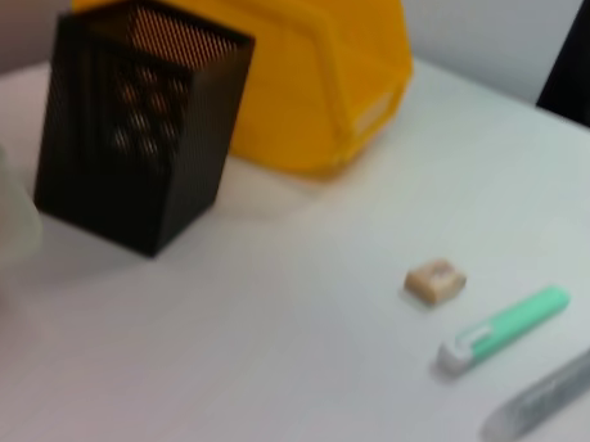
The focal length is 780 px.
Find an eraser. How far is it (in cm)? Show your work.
Position in the image: (435, 282)
Opposite edges: (426, 263), (443, 299)
Size in the image = √((443 − 426)² + (299 − 263)²) = 40 px
Physical size ≈ 2.4 cm
Distance from the camera = focal length × physical size / size in the image = 780 × 2.4 / 40 = 46.8 cm
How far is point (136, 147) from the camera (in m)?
0.375
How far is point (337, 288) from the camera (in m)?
0.425
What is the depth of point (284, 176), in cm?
51.5
